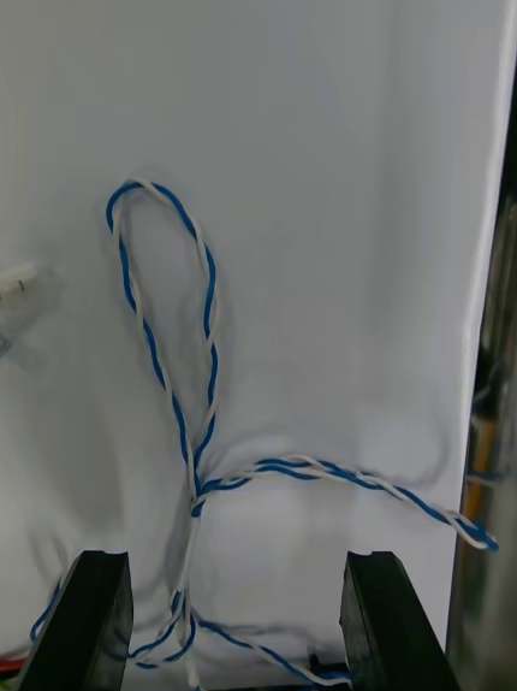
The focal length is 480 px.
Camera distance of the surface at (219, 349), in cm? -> 10.1
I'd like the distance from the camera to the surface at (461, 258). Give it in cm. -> 9.9
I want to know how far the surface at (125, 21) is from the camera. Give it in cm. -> 7.9
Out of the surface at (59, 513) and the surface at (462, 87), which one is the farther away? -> surface at (59, 513)
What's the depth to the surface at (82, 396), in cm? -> 10.2
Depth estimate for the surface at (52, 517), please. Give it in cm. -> 11.2
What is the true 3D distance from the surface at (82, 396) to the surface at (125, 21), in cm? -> 7.3
